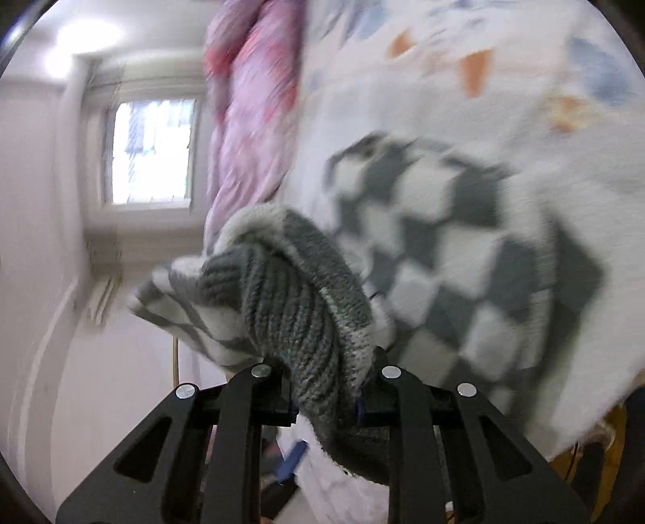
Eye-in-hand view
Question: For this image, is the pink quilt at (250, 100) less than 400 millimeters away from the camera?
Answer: No.

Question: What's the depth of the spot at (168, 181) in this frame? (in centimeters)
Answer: Estimated at 282.3 centimeters.

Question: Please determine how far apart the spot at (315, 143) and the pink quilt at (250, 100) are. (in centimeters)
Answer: 34.4 centimeters

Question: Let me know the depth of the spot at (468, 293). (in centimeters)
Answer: It's 19.3 centimeters away.

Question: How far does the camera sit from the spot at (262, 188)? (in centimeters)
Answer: I'd say 73.8 centimeters.

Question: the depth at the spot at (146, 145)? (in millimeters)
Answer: I'd estimate 2435 millimeters.

